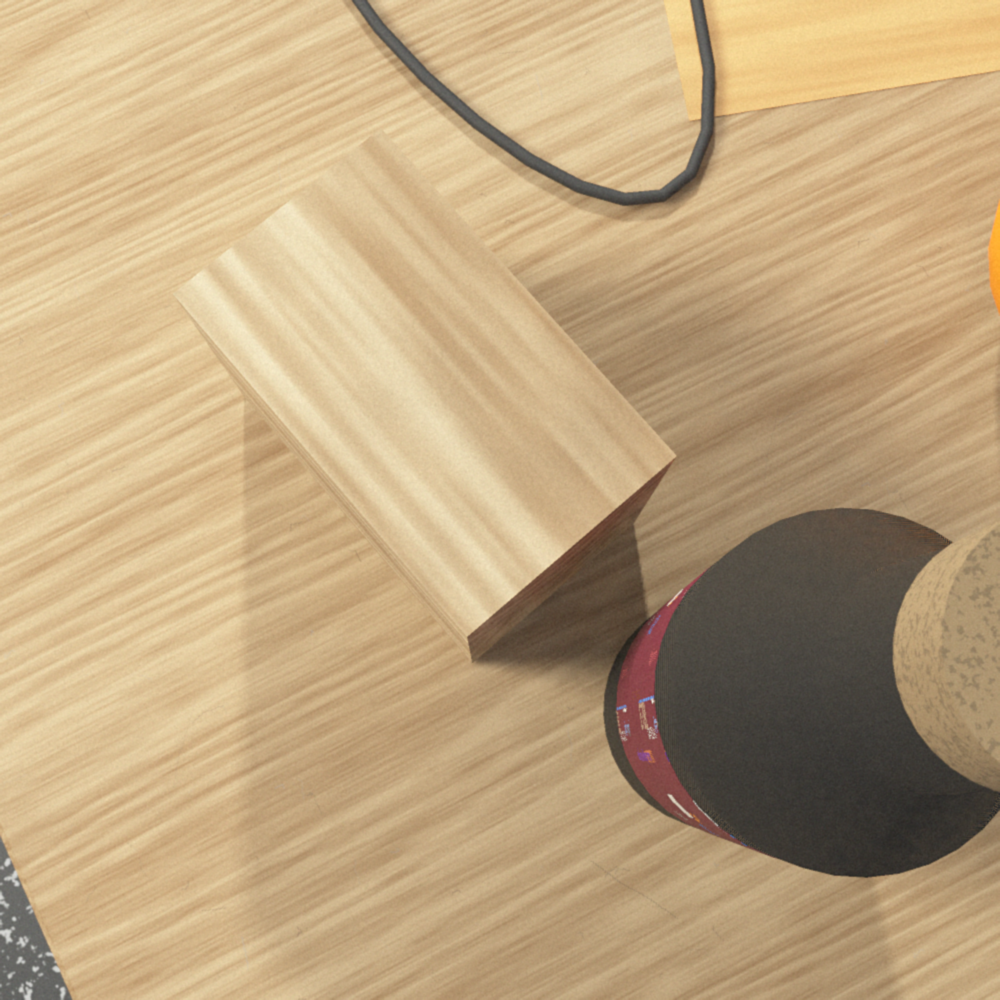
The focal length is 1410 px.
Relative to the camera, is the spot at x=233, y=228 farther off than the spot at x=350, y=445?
yes
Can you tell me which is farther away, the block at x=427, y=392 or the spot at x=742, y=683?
the block at x=427, y=392
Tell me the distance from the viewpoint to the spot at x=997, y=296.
about 35.7 cm
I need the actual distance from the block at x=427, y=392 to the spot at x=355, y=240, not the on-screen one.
about 3.6 cm
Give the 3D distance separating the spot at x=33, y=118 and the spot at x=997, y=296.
about 26.4 cm
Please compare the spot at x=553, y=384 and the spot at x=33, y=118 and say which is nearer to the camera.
the spot at x=553, y=384
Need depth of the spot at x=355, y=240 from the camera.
about 29.7 cm
